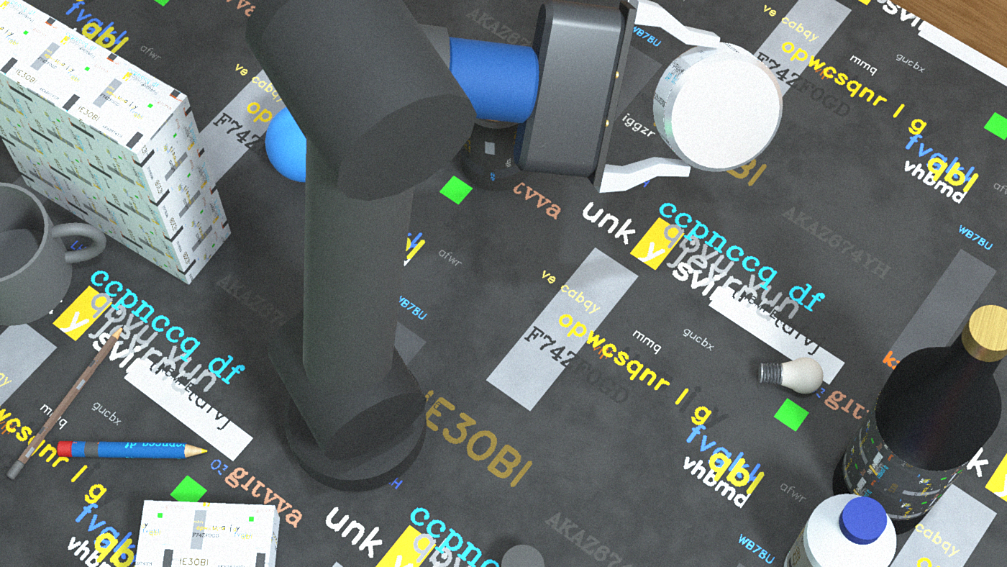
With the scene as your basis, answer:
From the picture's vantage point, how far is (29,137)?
1202 millimetres

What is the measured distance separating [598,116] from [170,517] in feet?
1.44

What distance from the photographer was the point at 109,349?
124.6 cm

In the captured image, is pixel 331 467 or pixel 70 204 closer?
pixel 331 467

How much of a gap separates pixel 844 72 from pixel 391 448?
0.53 m

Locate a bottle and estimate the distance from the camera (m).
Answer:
(928, 422), 1.009 m

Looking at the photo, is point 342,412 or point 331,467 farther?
point 331,467

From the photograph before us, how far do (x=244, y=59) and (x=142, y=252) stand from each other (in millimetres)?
209

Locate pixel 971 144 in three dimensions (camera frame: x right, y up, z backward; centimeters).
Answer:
(40.3, 12.0, -134.0)

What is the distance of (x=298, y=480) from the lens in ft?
3.95

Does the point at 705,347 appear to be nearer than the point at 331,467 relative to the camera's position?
No

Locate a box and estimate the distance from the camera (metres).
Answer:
[107,142], 1.103 metres

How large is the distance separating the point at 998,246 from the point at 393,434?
0.54 metres

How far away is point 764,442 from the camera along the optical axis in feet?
4.00

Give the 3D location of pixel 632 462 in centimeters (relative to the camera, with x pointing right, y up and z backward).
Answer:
(10.1, -13.9, -121.2)

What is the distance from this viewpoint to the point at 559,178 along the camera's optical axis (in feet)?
4.34

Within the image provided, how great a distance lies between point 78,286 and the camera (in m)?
1.27

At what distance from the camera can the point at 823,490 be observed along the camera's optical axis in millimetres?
1202

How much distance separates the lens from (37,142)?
3.936 ft
